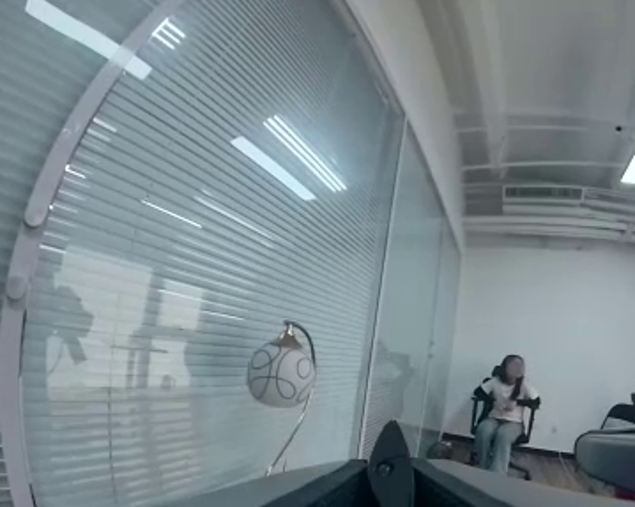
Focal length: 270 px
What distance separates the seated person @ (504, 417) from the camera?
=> Its depth is about 1.613 meters.
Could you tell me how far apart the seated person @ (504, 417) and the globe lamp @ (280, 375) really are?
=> Around 2.342 meters, point to point.
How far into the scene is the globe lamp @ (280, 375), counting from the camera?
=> Somewhere near 0.435 meters.
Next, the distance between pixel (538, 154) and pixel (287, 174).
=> That's roughly 3.078 meters.
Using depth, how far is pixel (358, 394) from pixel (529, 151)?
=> Around 3.117 meters.
